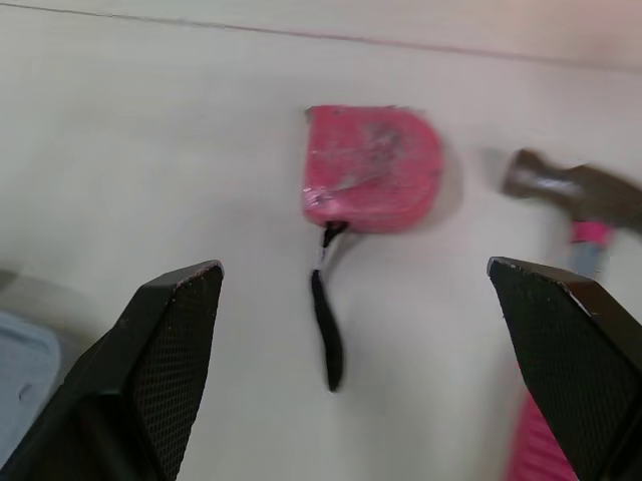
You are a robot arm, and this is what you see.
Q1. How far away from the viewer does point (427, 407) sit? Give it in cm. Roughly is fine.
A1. 14 cm or so.

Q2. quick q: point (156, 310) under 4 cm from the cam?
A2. no

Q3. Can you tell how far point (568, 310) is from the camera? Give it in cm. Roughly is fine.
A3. The depth is 7 cm.

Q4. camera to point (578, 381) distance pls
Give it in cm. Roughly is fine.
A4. I'd say 7 cm.

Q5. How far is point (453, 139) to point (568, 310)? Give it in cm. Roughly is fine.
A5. Just about 14 cm.

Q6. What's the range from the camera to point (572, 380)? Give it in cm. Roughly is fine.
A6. 7 cm or so.

